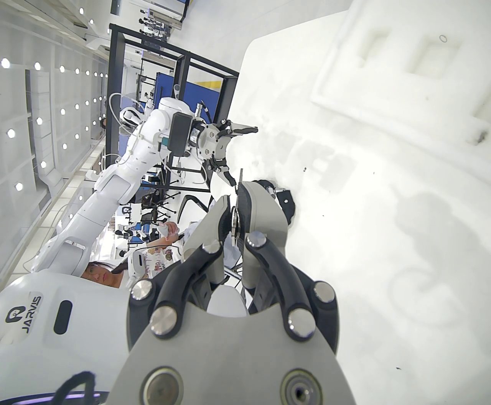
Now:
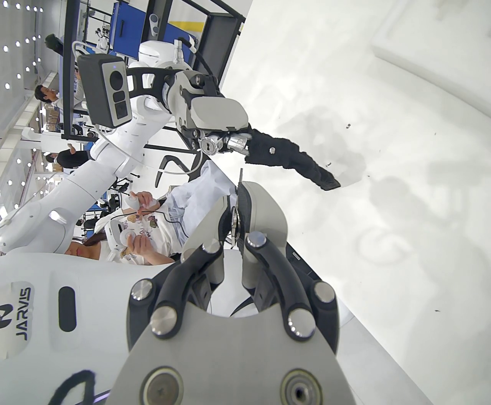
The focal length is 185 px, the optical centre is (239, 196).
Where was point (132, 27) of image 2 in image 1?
[167, 92]
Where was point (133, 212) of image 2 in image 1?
[154, 245]
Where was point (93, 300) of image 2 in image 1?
[84, 313]
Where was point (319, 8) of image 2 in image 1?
[281, 70]
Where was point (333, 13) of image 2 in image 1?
[291, 73]
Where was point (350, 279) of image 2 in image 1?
hidden
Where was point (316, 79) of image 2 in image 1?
[281, 128]
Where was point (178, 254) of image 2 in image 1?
hidden
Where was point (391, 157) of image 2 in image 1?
[339, 195]
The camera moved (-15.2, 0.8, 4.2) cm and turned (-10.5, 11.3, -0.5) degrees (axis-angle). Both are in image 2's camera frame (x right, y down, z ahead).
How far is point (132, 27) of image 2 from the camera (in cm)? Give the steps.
Match in image 1: (167, 92)
Lens distortion: too large to triangulate
Estimated depth: about 139.3 cm
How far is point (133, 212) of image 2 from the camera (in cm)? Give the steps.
Match in image 1: (154, 245)
Lens distortion: small
With the camera's turn undone = (154, 245) rotated by (10.5, -11.3, 0.5) degrees = (108, 213)
Disparity in x = 108 - 133 = -25 px
Pixels from centre = 108 - 239 = -131 px
Depth = (focal length * move right - pixels from centre * move ahead) / disparity = (185 * (-15.2) - (-131) * 4.2) / (-25) = (-2812 - (-550.2)) / (-25) = -2261.8 / (-25) = 90.5 cm
